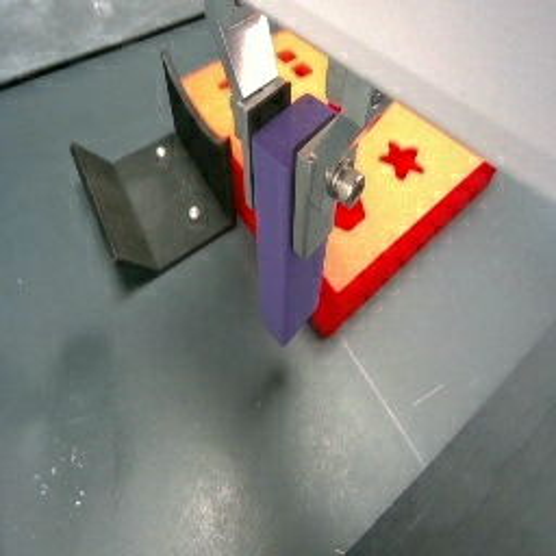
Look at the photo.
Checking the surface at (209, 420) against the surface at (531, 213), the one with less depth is the surface at (209, 420).
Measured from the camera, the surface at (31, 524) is eight inches away.
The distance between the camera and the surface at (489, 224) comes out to thirteen inches.
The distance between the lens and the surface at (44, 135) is fourteen inches.
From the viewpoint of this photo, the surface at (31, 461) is nine inches away.
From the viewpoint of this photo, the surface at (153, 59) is seventeen inches away.
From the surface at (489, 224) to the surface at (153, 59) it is sixteen inches.
